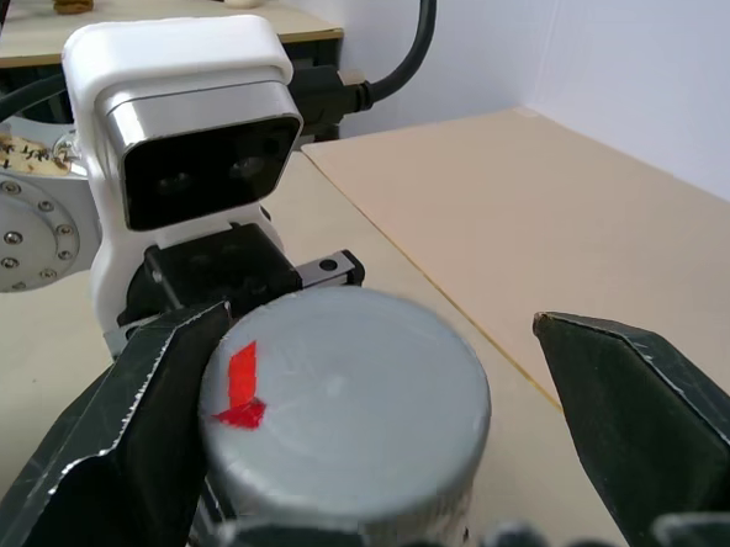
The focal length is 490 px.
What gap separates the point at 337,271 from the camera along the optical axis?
6.17 inches

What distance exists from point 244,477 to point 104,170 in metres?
0.088

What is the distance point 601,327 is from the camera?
81mm

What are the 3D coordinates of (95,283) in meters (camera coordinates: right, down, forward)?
(-0.081, 0.003, 0.145)

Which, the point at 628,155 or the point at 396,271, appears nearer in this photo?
the point at 396,271

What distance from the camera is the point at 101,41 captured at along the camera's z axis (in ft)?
0.323

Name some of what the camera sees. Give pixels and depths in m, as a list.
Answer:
- lid (345, 401): 0.076 m

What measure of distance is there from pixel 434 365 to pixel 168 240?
0.303ft

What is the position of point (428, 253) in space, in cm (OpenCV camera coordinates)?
(6.0, -1.9, 46.2)

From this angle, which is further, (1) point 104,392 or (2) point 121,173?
(2) point 121,173

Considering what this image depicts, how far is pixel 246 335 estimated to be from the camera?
0.087 metres

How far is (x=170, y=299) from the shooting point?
0.129 metres

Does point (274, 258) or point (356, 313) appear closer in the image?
point (356, 313)

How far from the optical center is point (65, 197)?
0.169m

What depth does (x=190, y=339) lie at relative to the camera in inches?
2.94

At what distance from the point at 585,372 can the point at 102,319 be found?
5.28 inches

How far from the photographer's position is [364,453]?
0.226ft
